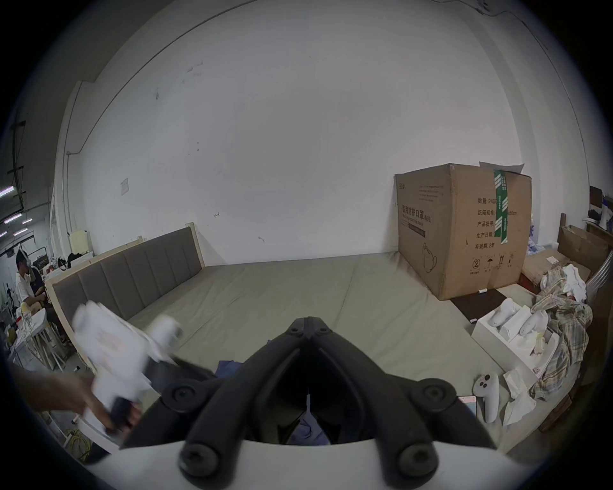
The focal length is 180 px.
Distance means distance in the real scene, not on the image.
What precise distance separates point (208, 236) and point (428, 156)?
1702 mm

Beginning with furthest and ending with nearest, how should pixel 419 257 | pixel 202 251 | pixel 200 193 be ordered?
pixel 202 251 > pixel 200 193 > pixel 419 257

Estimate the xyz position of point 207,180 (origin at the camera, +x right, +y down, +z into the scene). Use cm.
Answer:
(-74.6, -49.1, 118.1)

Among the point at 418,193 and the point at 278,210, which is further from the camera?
the point at 278,210

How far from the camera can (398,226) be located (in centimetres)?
107.7

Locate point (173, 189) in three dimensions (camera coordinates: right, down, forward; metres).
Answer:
(-1.137, -0.482, 1.236)

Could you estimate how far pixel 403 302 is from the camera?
1.970ft

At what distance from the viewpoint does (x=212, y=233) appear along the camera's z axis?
4.257 ft

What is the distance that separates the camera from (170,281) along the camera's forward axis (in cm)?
98.9

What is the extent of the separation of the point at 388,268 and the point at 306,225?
0.58 metres

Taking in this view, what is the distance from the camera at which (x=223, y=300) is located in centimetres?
79.4

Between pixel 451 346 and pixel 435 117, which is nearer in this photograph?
pixel 451 346

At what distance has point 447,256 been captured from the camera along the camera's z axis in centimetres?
51.5

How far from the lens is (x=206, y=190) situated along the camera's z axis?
47.47 inches

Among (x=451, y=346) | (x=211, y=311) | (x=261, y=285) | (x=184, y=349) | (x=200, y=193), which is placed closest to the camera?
(x=451, y=346)

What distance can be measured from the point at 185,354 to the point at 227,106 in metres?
1.51

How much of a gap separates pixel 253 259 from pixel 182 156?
1.06 m

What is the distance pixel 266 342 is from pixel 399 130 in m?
1.31

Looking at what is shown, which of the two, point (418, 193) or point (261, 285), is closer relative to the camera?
point (418, 193)

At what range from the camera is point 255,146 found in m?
1.07

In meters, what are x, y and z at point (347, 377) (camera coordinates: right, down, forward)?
(0.016, 0.052, 0.058)

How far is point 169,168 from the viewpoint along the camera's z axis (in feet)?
3.89

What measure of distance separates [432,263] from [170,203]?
1.89 metres
